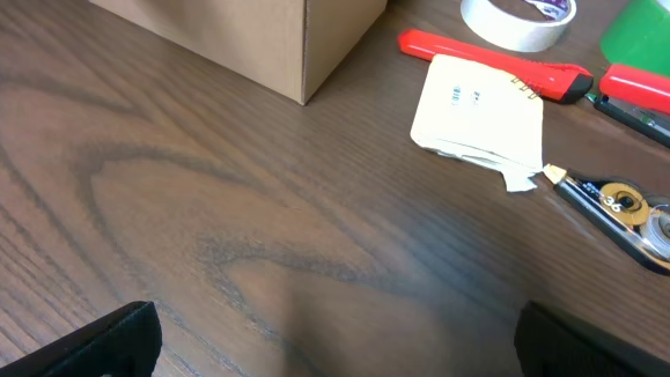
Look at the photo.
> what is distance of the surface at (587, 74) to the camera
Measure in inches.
10.9
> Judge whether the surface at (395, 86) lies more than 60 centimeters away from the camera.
no
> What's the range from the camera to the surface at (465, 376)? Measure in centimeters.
17.7
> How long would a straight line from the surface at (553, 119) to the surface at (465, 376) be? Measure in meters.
0.195
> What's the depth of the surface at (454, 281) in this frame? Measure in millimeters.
201
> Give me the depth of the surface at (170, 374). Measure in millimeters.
165
